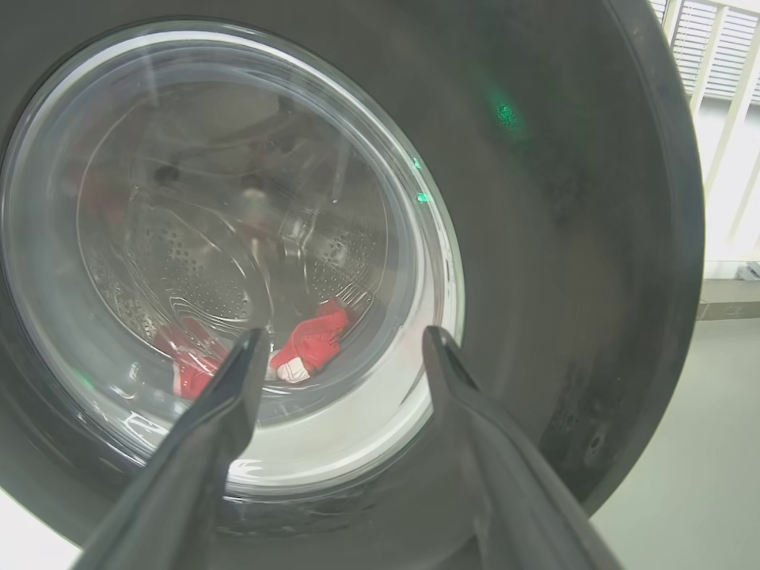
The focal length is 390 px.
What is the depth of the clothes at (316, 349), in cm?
41.4
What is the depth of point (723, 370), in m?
1.111
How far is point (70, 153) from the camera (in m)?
0.283
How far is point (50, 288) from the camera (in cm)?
31.3
